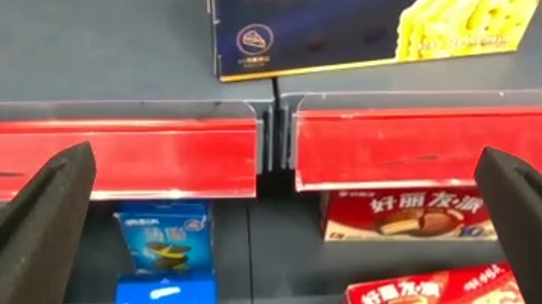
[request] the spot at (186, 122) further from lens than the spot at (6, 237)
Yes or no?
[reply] Yes.
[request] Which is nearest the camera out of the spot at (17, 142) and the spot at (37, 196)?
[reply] The spot at (37, 196).
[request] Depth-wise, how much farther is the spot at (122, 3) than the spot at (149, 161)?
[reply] Approximately 5.1 cm.
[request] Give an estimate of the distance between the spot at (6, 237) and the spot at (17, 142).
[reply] About 16.1 cm, straight-line.
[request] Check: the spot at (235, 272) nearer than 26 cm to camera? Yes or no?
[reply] No.
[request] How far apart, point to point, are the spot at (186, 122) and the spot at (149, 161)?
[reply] roughly 2.6 cm
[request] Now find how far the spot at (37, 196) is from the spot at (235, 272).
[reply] Close to 53.9 cm.
